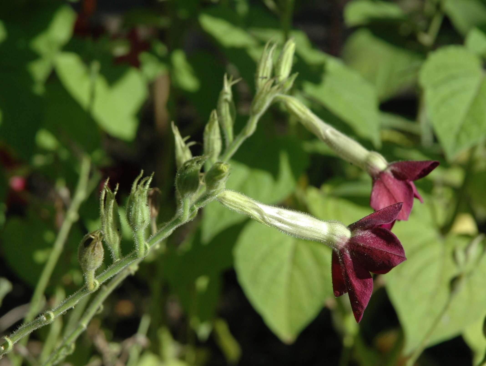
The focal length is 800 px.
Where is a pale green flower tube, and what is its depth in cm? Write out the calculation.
Location: (287, 219)
Edges: (217, 196), (347, 240)
Apparent size = sqrt((347 - 217)^2 + (240 - 196)^2) = 137 px
Actual size: about 4.3 cm
Distance = focal length * actual size / apparent size = 800 * 4.3 / 137 = 25.1 cm
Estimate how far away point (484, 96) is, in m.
0.346
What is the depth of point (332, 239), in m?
0.253
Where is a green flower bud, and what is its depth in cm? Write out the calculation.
Location: (110, 220)
Edges: (106, 179), (115, 260)
Apparent size = sqrt((115 - 106)^2 + (260 - 179)^2) = 81 px
Actual size: about 2.4 cm
Distance = focal length * actual size / apparent size = 800 * 2.4 / 81 = 23.7 cm
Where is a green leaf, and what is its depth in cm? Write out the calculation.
Location: (283, 278)
Edges: (251, 222), (308, 323)
Apparent size = sqrt((308 - 251)^2 + (323 - 222)^2) = 116 px
Actual size: about 5.1 cm
Distance = focal length * actual size / apparent size = 800 * 5.1 / 116 = 35.2 cm
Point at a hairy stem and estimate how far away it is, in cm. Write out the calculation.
Location: (59, 243)
Edges: (20, 362), (89, 158)
Apparent size = sqrt((89 - 20)^2 + (362 - 158)^2) = 215 px
Actual size: about 9.0 cm
Distance = focal length * actual size / apparent size = 800 * 9.0 / 215 = 33.5 cm
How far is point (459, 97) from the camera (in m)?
0.347
